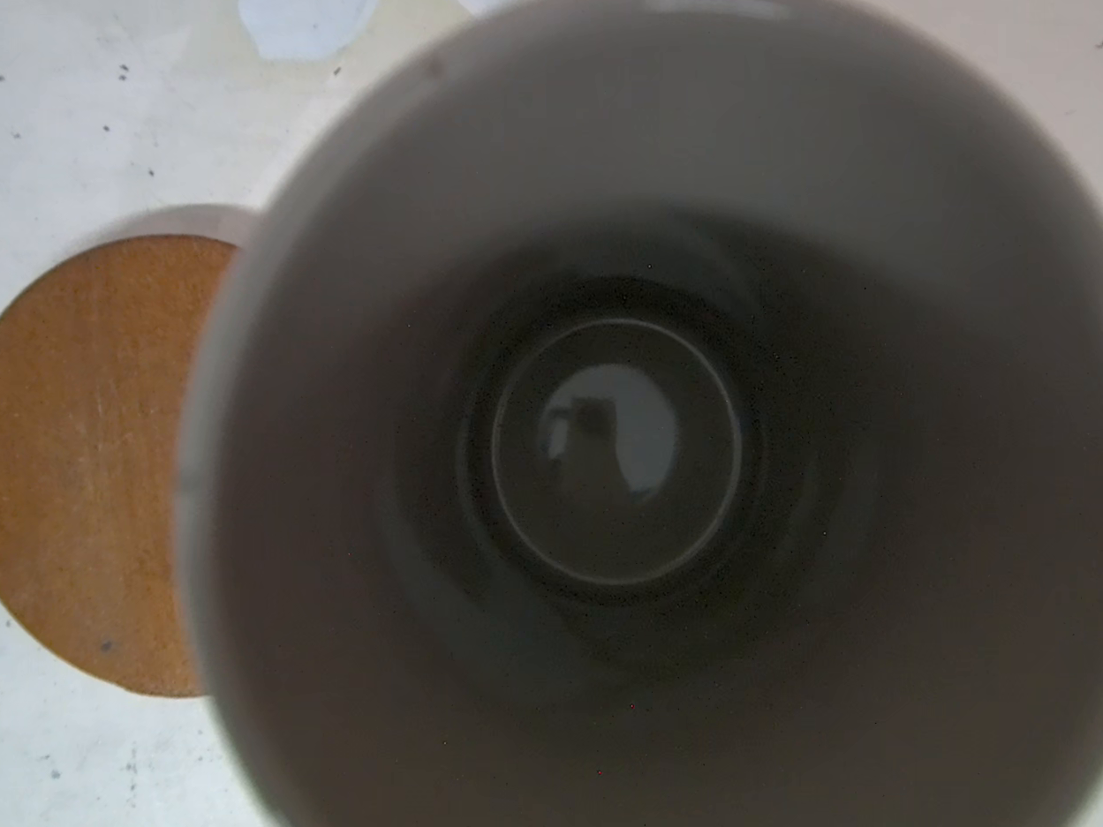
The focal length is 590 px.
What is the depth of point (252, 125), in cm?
15.8
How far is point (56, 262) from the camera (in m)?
0.157
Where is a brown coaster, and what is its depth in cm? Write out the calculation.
Position in the image: (80, 365)
Endpoints: (69, 662), (101, 246)
Size in the image = √((101 - 69)² + (662 - 246)²) = 417 px
True size ≈ 9.9 cm
Depth = focal length × true size / size in the image = 590 × 9.9 / 417 = 14.0 cm
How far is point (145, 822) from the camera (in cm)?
16.6
